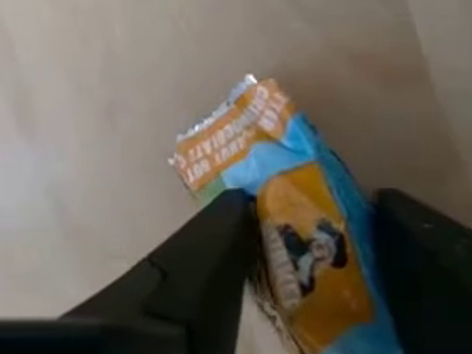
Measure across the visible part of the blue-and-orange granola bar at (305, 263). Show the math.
Actual size ≈ 2.3 cm
Opposite edges: (256, 294), (368, 224)
Apparent size = √((368 − 256)² + (294 − 224)²) = 132 px
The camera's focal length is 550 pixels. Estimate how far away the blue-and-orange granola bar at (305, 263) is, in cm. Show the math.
Depth = focal length × actual size ÷ apparent size = 550 × 2.3 ÷ 132 = 9.6 cm
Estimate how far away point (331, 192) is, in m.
0.089
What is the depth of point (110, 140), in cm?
12.1
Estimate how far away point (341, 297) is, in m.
0.088
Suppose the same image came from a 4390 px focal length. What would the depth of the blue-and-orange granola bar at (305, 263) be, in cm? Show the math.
Depth = focal length × actual size ÷ apparent size = 4390 × 2.3 ÷ 132 = 76.5 cm
